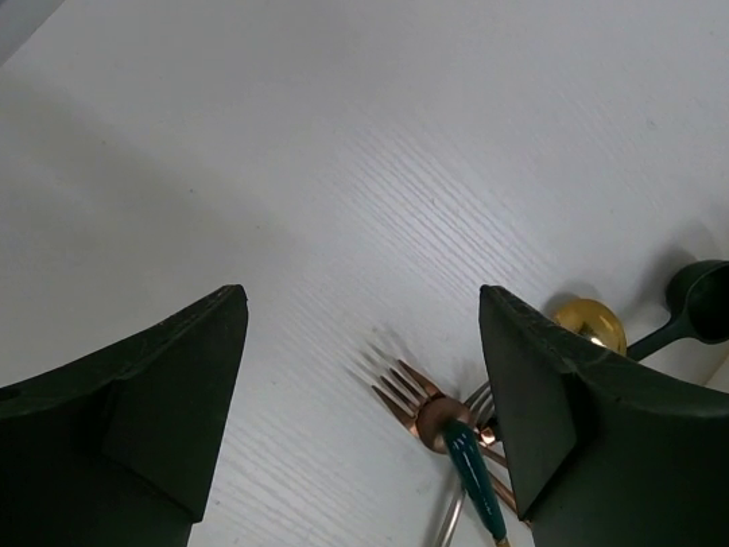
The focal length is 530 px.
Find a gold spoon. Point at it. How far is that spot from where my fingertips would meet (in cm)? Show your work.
Where the fingertips would meet: at (359, 296), depth ~ 14.9 cm
Gold spoon: at (586, 318), depth ~ 28.9 cm
Forward = object depth - fingertip depth = 28.9 - 14.9 = 14.0 cm
Right of the fingertips ~ 12.0 cm
Down from the fingertips ~ 2.7 cm
Total distance = sqrt(forward**2 + right**2 + down**2) = sqrt(14.0**2 + 12.0**2 + 2.7**2) = 18.6 cm
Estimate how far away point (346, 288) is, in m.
0.262
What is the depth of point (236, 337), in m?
0.140
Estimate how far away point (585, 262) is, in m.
0.297
